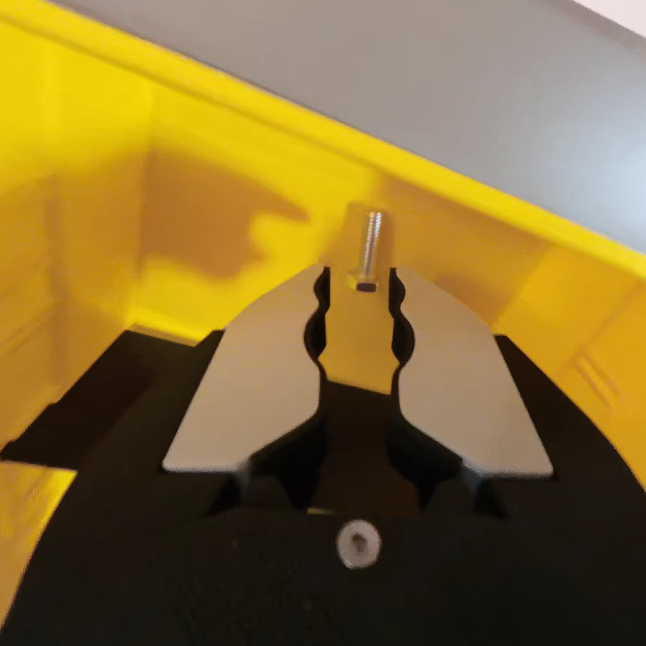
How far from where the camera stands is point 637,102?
0.129 m

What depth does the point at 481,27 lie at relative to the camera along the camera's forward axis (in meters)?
0.120

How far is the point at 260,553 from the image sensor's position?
0.053 metres

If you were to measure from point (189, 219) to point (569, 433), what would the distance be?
0.164 m

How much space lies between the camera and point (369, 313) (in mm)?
196

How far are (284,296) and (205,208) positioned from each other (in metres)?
0.083

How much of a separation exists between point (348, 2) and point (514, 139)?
0.084 meters

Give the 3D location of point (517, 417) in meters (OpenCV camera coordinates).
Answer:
(0.039, 0.019, 0.072)

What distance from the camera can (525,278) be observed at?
0.177 m

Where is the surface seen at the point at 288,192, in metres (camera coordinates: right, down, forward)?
(-0.014, -0.058, 0.160)

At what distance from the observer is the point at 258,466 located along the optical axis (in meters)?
0.069

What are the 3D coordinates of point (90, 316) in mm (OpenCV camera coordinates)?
(-96, -4, 166)

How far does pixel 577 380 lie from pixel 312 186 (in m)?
0.138

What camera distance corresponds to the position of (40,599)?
56 mm

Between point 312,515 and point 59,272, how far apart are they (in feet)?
0.417

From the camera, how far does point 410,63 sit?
0.129 metres

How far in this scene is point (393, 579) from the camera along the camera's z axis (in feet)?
0.163

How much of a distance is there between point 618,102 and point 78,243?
0.216m
